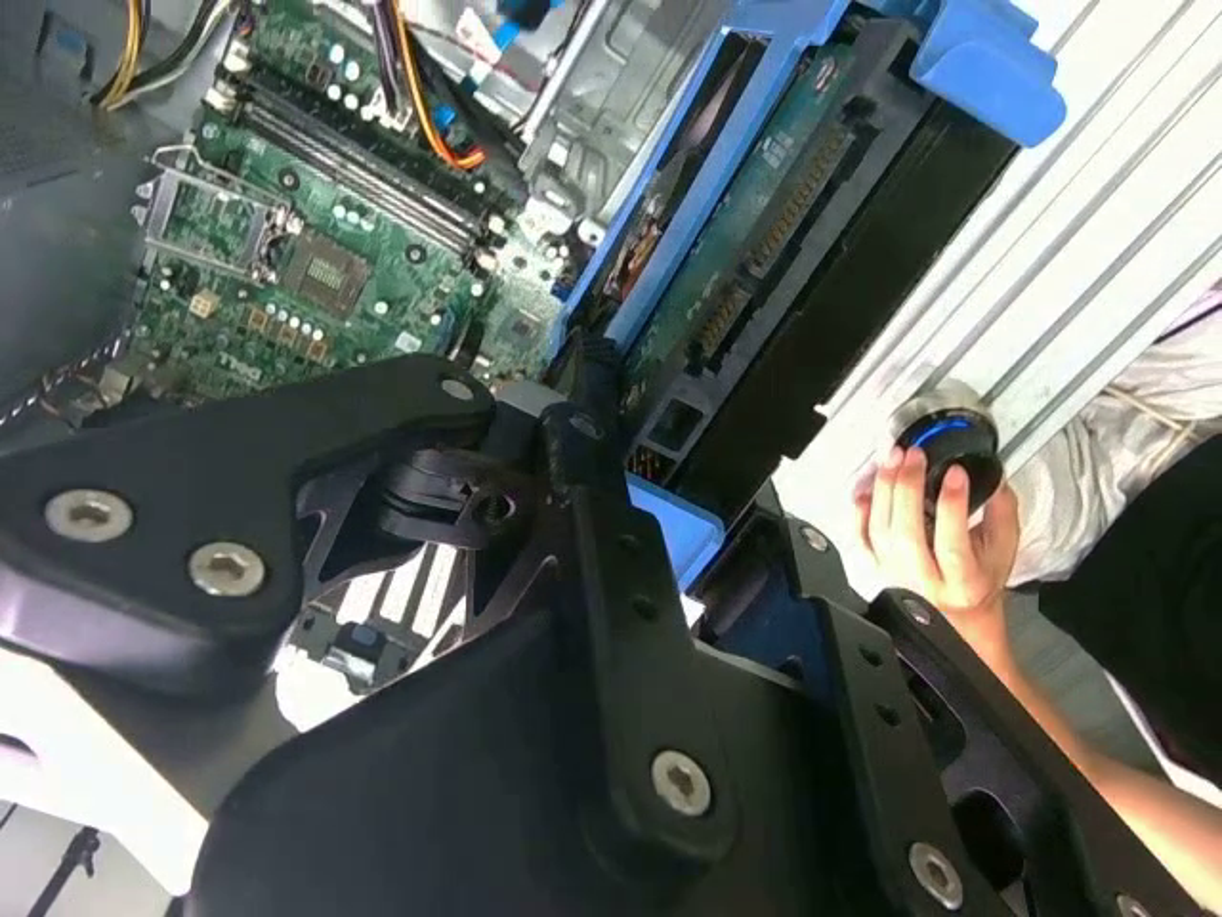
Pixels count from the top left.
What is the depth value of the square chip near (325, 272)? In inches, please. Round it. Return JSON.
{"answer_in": 17}
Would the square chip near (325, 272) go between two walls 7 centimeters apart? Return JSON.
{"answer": true}
